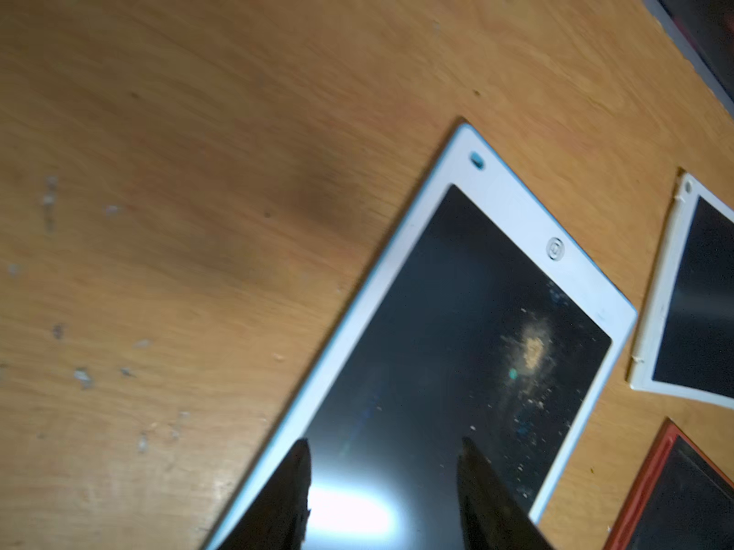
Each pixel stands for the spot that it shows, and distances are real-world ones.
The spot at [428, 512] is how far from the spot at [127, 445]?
0.159 m
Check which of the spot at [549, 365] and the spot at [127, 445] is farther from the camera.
The spot at [549, 365]
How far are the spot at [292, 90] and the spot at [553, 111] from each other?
0.162 m
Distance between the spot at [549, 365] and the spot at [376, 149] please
0.174 m
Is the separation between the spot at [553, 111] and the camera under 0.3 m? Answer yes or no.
Yes
